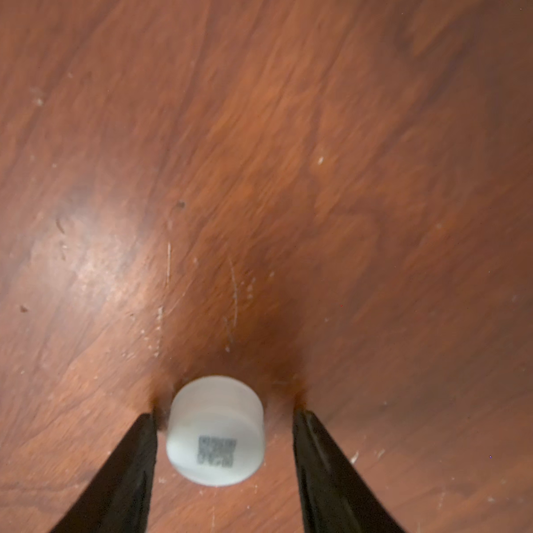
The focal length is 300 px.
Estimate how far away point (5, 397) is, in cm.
9.7
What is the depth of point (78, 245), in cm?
7.9
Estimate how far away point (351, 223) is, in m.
0.08
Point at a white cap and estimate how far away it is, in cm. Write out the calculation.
Position in the image: (214, 439)
Edges: (168, 431), (264, 431)
Size in the image = 264 - 168 = 96 px
True size: about 2.7 cm
Depth = focal length * true size / size in the image = 300 * 2.7 / 96 = 8.4 cm
